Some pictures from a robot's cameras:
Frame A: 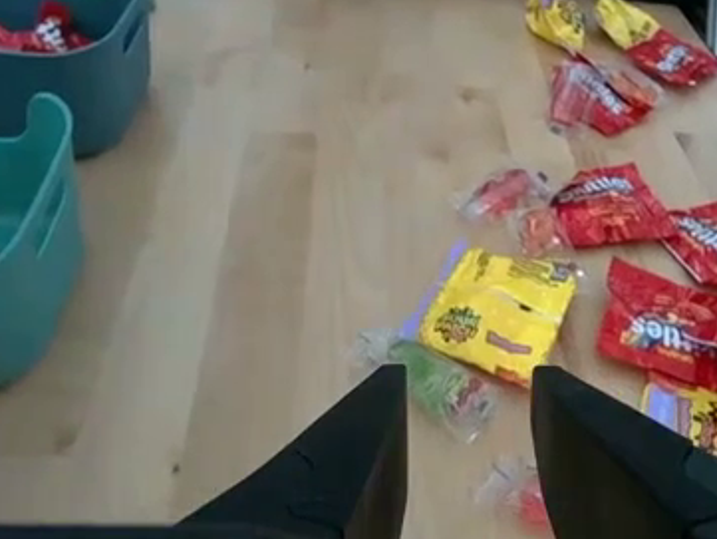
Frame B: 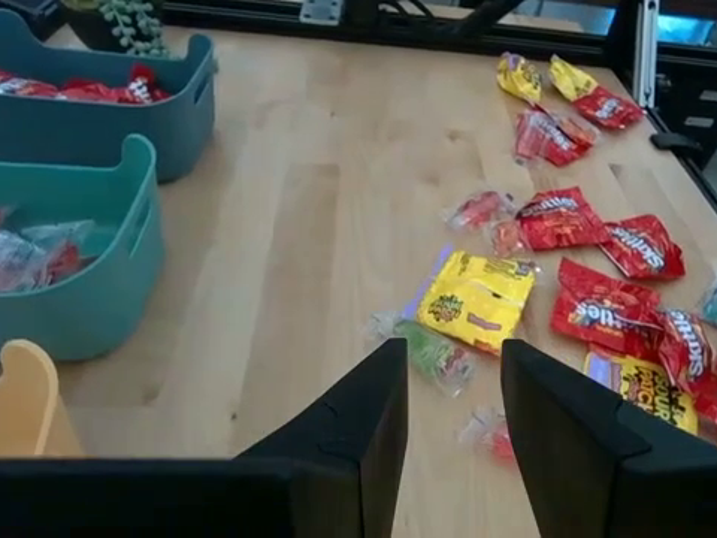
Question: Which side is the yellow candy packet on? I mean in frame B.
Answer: right

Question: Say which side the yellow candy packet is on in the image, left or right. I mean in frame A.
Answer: right

